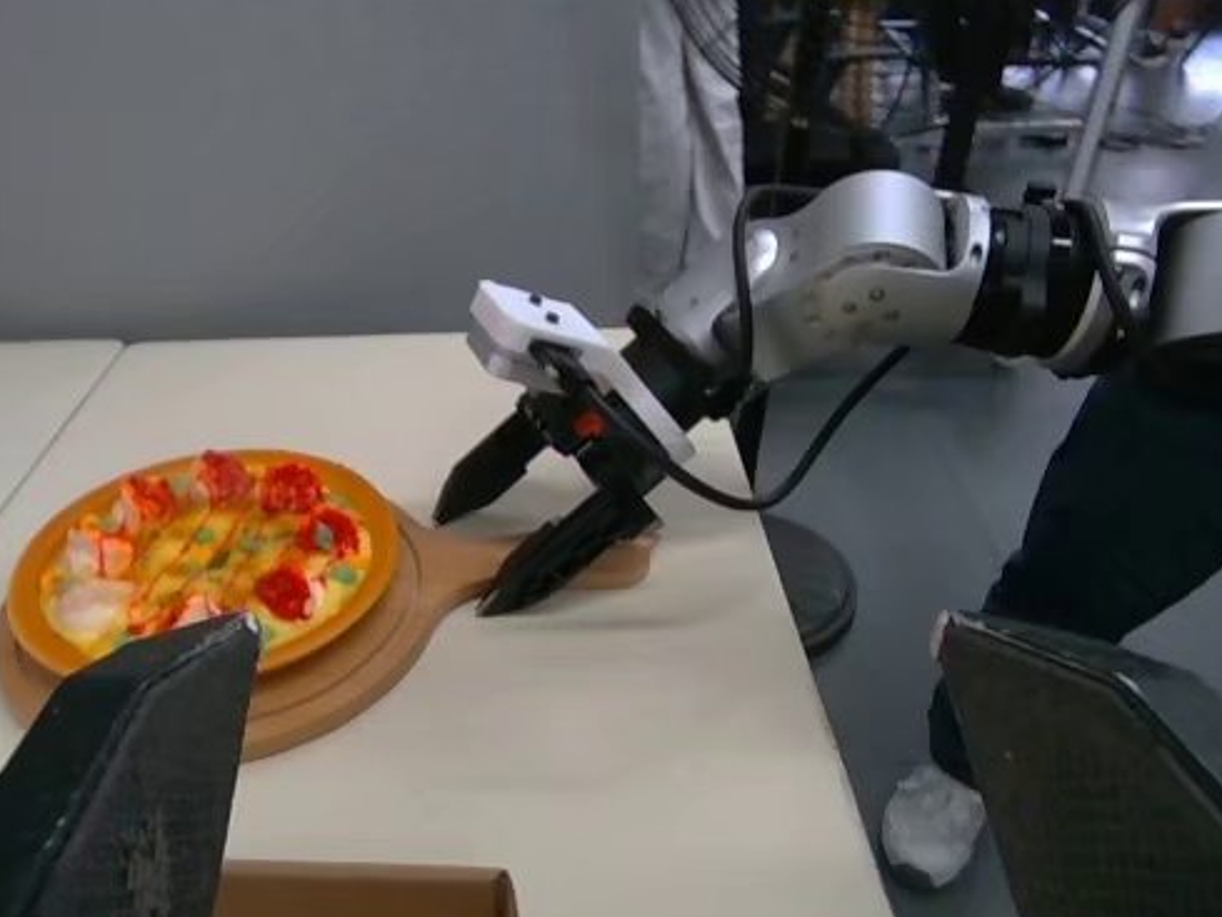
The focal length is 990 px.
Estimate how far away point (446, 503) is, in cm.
49.8
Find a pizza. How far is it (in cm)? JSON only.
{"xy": [206, 538], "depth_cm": 45.7}
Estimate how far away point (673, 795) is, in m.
0.363
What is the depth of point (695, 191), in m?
0.783
